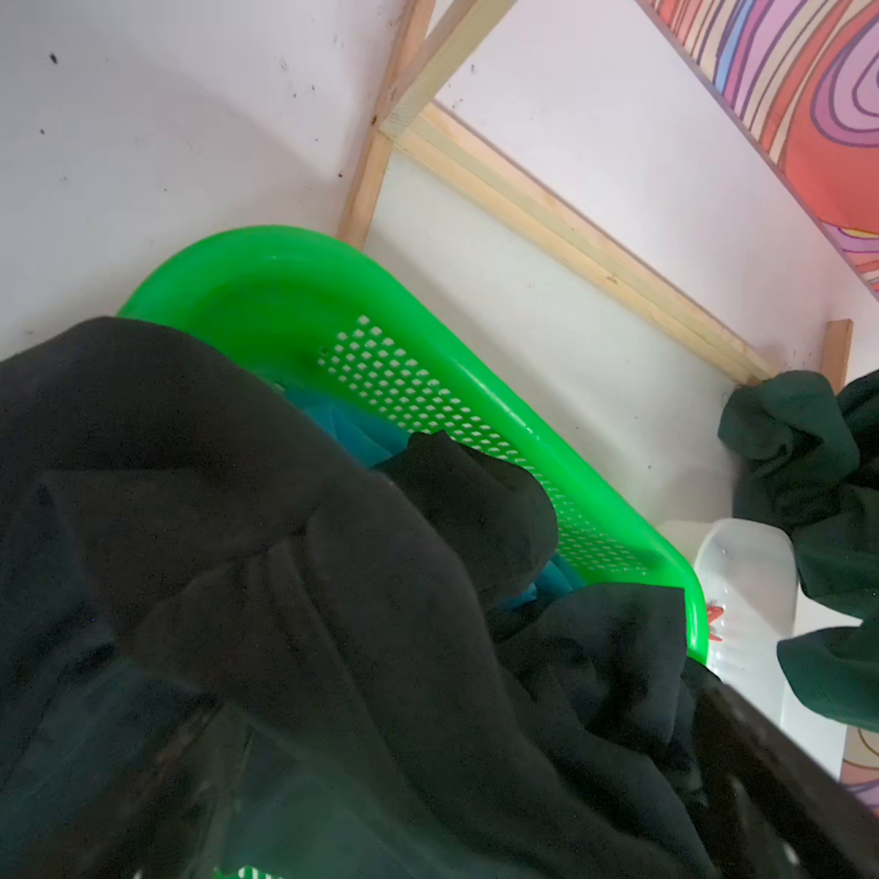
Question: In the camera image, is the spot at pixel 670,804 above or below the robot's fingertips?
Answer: below

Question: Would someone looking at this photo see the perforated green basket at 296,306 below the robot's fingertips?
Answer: no

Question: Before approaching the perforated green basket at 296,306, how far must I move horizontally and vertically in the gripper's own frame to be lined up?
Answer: left 0.074 m, up 0.036 m

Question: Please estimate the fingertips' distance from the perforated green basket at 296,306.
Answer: 0.176 m

